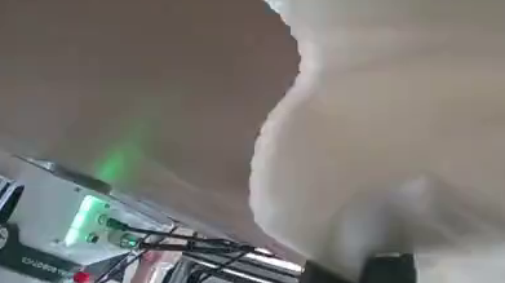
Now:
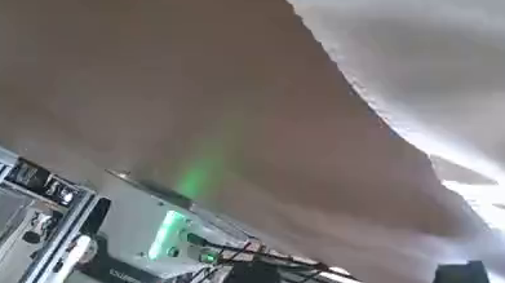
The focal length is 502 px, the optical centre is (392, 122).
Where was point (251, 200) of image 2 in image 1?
[166, 183]
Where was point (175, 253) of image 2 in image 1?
[93, 239]
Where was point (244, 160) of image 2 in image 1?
[151, 143]
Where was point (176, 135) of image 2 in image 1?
[81, 118]
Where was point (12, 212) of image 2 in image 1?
out of view
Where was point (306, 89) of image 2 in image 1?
[188, 74]
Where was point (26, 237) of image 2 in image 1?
out of view
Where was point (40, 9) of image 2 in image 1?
out of view
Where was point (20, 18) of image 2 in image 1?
out of view
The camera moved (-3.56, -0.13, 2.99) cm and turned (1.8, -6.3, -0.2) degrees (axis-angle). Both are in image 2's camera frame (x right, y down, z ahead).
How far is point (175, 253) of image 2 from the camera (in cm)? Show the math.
In image 1: (93, 239)
Lens distortion: small
Without the rotation = (93, 239) rotated by (-1.8, 6.3, 0.2) degrees = (161, 248)
Parallax in x = 161 − 175 = -14 px
Pixels from centre = 161 − 392 = -231 px
Depth = (focal length × move right − pixels from centre × move ahead) / parallax = (502 × (-3.56) − (-231) × 2.99) / (-14) = (-1787.12 − (-690.69)) / (-14) = -1096.43 / (-14) = 78.3 cm
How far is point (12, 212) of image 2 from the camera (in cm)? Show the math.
In image 1: out of view, so can't triangulate
Depth ≈ 590.9 cm
